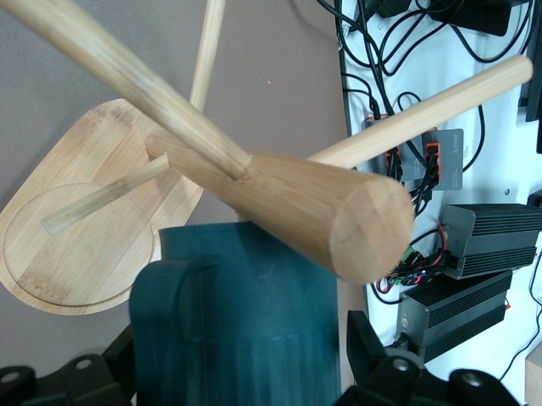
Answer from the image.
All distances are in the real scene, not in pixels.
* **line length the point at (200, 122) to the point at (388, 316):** 0.570 m
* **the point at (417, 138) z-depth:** 0.427 m
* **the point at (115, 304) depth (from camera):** 0.331 m
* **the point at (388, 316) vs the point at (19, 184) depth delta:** 0.298 m
